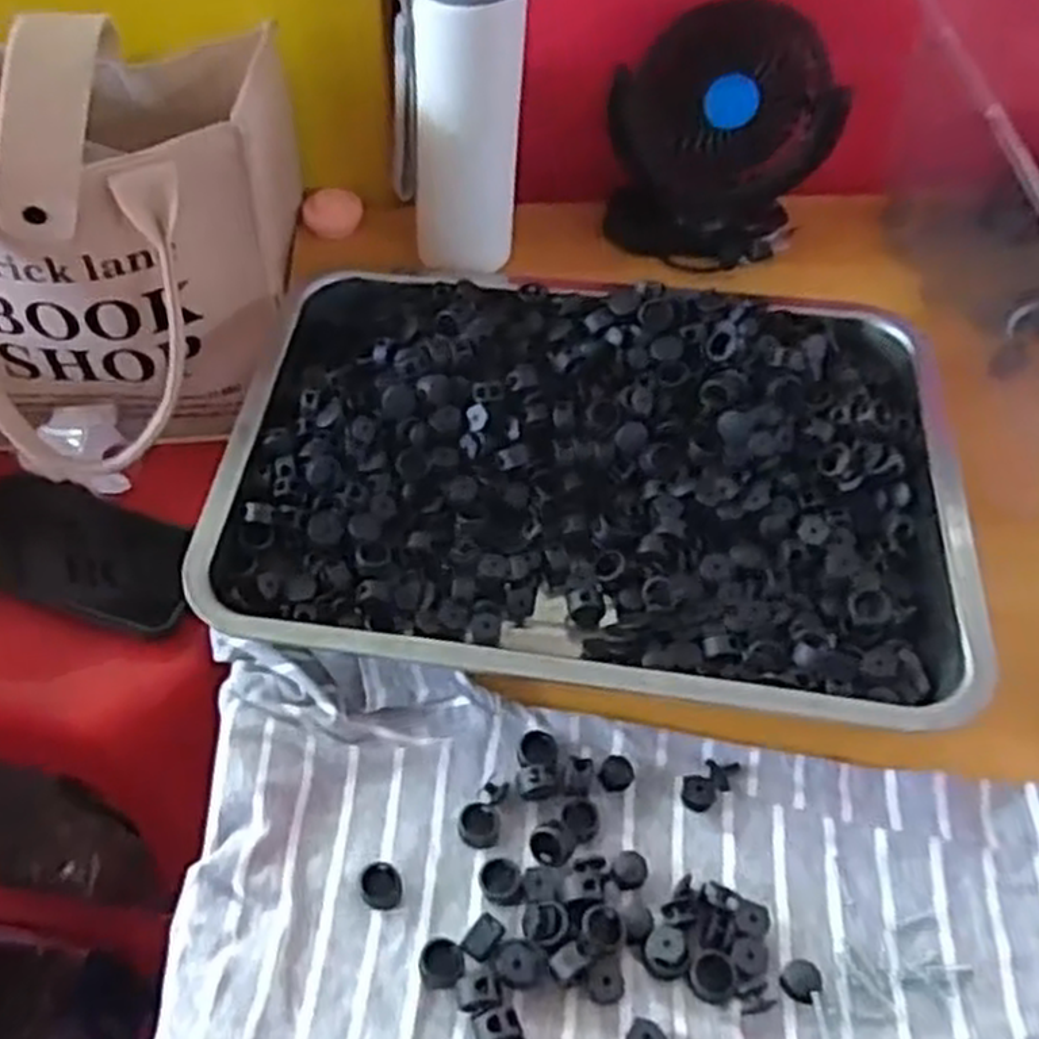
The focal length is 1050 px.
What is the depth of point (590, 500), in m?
0.50
